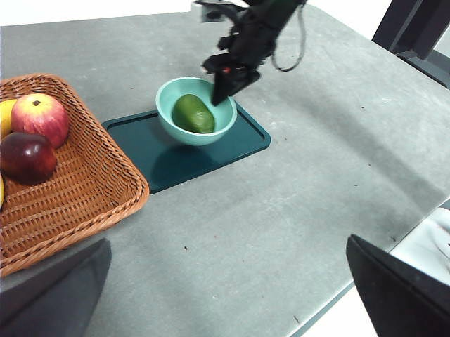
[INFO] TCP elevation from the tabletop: 10.6 in.
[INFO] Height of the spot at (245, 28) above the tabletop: 7.5 in.
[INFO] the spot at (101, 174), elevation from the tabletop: 1.0 in.
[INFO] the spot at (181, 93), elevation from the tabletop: 2.6 in.
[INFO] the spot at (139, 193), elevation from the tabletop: 2.5 in.
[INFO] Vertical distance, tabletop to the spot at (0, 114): 2.1 in.
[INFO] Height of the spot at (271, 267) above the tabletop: 0.0 in.
